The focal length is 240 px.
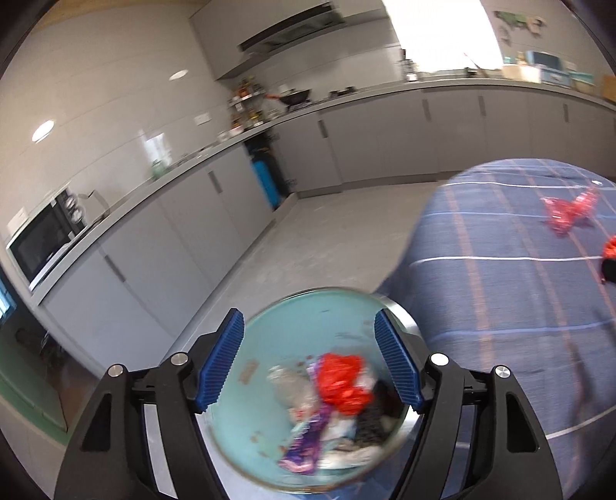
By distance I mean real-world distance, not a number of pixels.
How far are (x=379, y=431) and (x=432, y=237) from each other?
25.8cm

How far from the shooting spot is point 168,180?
1.035m

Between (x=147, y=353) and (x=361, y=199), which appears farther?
(x=361, y=199)

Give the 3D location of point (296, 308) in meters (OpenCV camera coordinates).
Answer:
(-0.014, 0.069, 0.292)

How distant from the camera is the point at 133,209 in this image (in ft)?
2.906

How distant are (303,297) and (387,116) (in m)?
1.663

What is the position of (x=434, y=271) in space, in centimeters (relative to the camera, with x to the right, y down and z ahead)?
(12.7, 1.9, 21.5)

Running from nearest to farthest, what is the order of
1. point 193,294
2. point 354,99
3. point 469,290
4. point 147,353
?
point 469,290 < point 147,353 < point 193,294 < point 354,99

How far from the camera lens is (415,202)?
150.1 cm

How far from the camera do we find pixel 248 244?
1.613 metres

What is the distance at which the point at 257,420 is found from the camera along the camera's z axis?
24.7 cm

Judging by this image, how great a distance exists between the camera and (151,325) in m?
0.952

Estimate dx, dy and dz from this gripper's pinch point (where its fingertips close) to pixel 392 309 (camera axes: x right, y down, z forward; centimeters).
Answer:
(8.2, 2.0, 8.6)

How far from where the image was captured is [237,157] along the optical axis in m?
1.498

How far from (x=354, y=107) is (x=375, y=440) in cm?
184.1

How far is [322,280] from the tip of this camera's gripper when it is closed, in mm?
1104

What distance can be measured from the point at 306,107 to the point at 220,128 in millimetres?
934

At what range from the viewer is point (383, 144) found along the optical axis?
1.609m

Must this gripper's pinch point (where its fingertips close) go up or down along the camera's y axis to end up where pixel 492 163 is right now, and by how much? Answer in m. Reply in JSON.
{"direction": "up", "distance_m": 0.216}

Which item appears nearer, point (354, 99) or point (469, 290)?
point (469, 290)

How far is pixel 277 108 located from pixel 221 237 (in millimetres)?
1594

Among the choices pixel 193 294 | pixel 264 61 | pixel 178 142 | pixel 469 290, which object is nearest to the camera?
pixel 469 290

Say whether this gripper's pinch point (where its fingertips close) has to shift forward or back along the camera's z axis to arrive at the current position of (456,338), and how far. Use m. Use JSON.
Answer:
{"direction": "forward", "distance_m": 0.020}

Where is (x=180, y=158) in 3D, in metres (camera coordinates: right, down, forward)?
(-1.064, -0.792, 1.669)

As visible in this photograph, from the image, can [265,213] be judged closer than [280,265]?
No

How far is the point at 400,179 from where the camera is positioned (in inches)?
68.40

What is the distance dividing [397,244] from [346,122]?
40.17 inches
